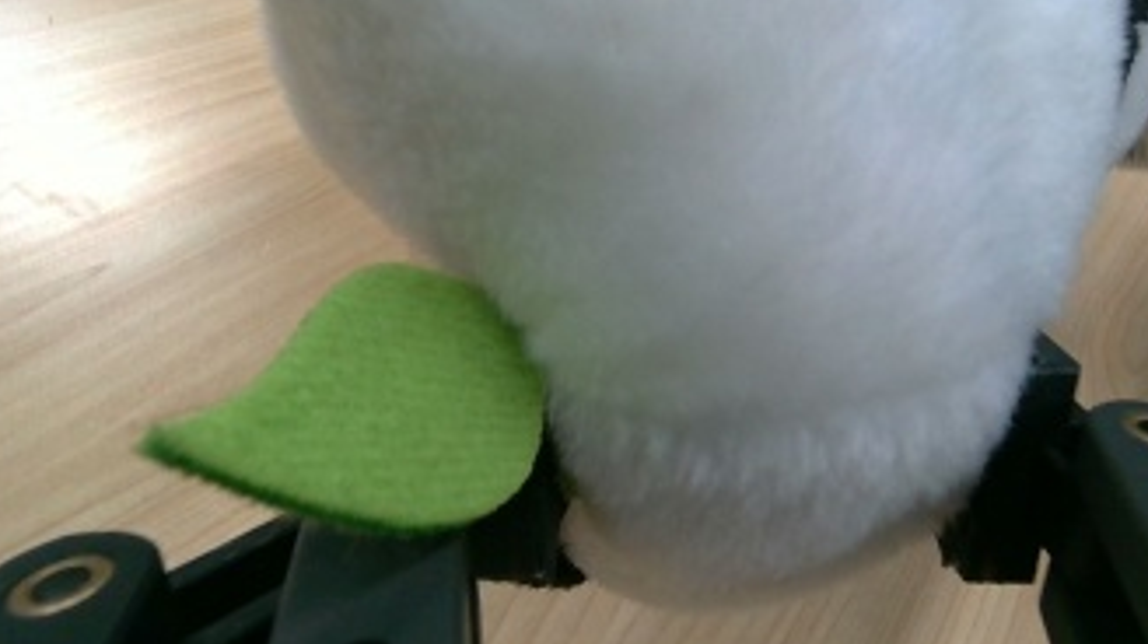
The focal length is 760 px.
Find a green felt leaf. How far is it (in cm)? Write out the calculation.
Position in the image: (383, 428)
Edge pixels: (277, 505), (506, 326)
Size in the image = √((506 − 277)² + (505 − 326)²) = 291 px
Real size ≈ 2.4 cm
Depth = focal length × real size ÷ size in the image = 760 × 2.4 ÷ 291 = 6.3 cm
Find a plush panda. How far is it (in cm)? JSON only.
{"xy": [736, 106], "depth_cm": 5.5}
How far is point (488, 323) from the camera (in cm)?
6.9
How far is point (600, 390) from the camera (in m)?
0.068
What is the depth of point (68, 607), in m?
0.056
